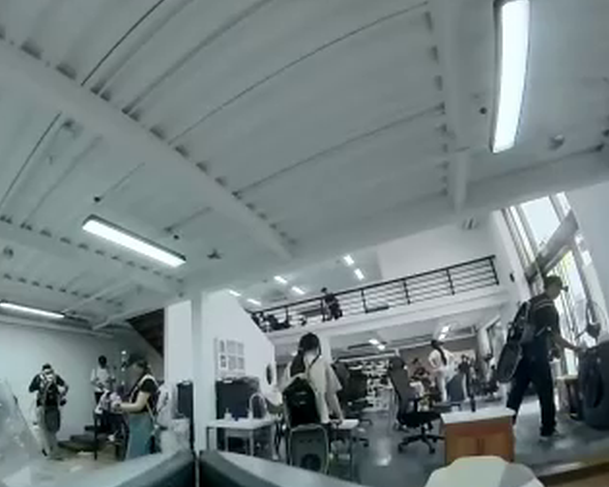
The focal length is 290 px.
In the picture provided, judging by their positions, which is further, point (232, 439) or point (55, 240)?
point (232, 439)

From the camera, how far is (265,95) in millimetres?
1904

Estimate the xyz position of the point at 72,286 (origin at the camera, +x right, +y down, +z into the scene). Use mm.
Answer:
(-3643, 575, 3627)

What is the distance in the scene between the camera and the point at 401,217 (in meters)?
3.462

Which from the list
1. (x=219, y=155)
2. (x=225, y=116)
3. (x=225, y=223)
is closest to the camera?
(x=225, y=116)

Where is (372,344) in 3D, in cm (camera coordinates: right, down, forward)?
(156.7, 215.7, 644.4)

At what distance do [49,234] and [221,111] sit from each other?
2394 mm

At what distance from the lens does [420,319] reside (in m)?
6.625

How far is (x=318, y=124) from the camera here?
222.3cm

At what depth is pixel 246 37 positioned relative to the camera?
1.521 metres

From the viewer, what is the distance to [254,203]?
292.5cm

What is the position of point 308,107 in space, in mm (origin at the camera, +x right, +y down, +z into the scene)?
(62, -939, 2063)

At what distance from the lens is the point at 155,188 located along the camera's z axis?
2.364 m

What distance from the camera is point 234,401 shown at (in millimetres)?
3437

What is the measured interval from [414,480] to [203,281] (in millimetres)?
3614

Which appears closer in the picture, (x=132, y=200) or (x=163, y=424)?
(x=132, y=200)

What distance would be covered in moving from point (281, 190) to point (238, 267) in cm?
155.6

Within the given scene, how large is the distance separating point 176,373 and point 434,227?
162.09 inches

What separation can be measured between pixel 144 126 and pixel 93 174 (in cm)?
68.2

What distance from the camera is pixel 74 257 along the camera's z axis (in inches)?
107.50

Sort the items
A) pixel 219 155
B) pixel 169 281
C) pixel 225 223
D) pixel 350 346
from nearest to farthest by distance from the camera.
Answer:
pixel 219 155, pixel 225 223, pixel 169 281, pixel 350 346

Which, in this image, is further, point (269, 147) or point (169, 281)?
point (169, 281)

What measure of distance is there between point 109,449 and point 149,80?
5520 millimetres
